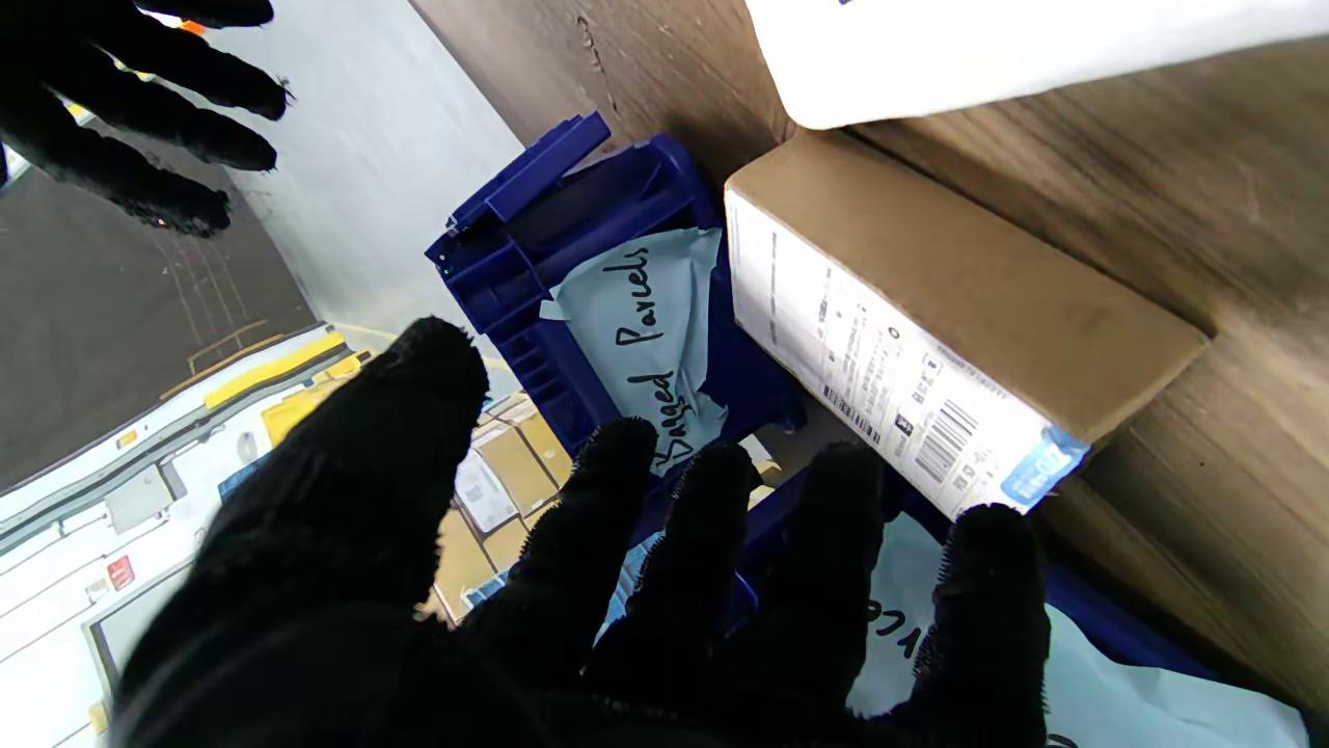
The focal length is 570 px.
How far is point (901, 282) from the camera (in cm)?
15.8
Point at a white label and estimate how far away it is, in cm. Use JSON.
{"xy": [952, 429], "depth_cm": 16.1}
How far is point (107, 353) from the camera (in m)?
0.626
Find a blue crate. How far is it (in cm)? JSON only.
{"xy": [551, 214], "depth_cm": 29.6}
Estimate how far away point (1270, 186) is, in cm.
10.7
